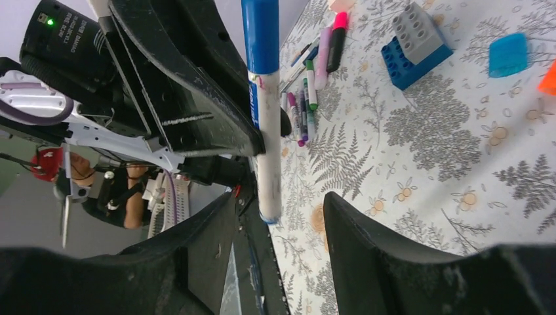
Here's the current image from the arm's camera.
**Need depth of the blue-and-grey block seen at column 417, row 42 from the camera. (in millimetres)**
Maybe 287 millimetres.

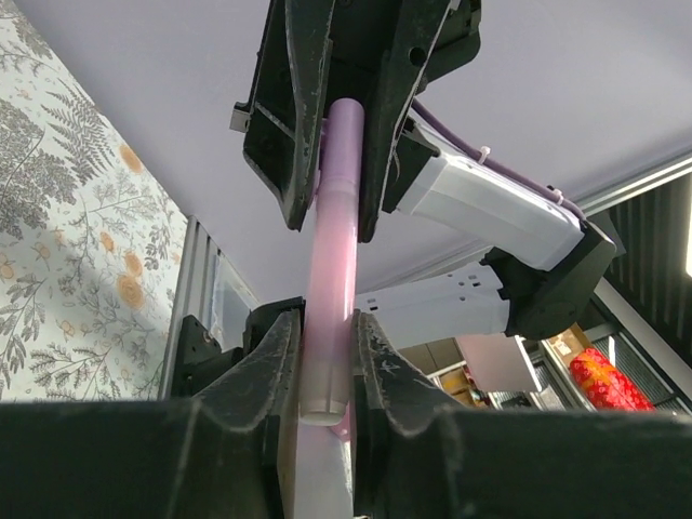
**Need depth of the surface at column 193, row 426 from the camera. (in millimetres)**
Maybe 37 millimetres.

